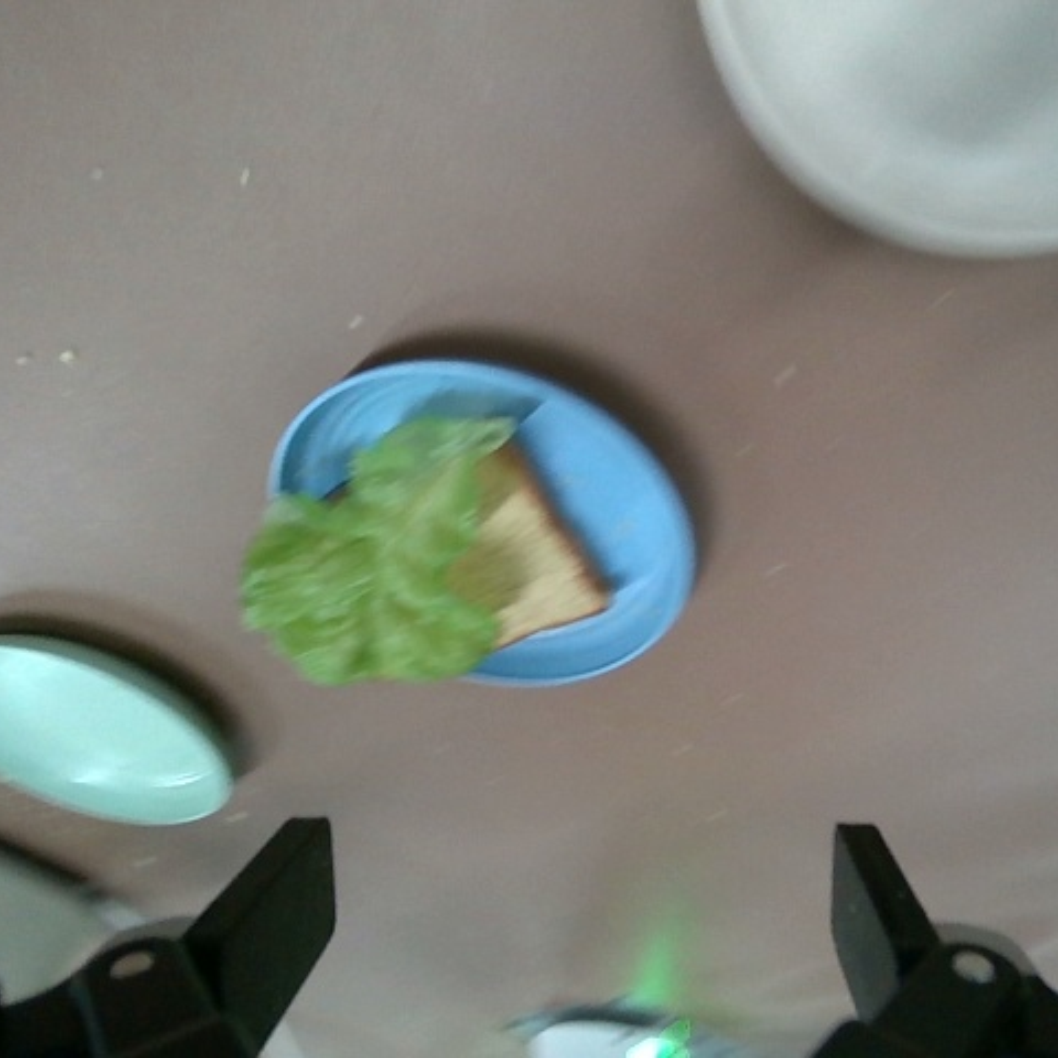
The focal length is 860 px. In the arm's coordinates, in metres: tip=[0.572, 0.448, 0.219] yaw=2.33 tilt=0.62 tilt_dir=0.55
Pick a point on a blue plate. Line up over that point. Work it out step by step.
Blue plate: pixel (611, 490)
Going straight down, the gripper lands at: (697, 307)
Gap right in the picture ~ -0.036 m
Gap up in the picture ~ -0.090 m
Picture right, in the arm's axes = (cos(yaw), sin(yaw)) = (cos(2.33), sin(2.33)) = (-0.688, 0.725)
Picture up, in the arm's axes = (-sin(yaw), cos(yaw)) = (-0.725, -0.688)
Move = gap right * picture right + gap up * picture up = -0.036 * (-0.688, 0.725) + (-0.090) * (-0.725, -0.688) = (0.090, 0.036) m
Goal = tip + move = (0.572, 0.448) + (0.090, 0.036) = (0.662, 0.484) m
Distance to move = sqrt(0.090**2 + 0.036**2) = 0.097 m
Lined up already (within 0.02 m)? 0.097 >= 0.02, so no
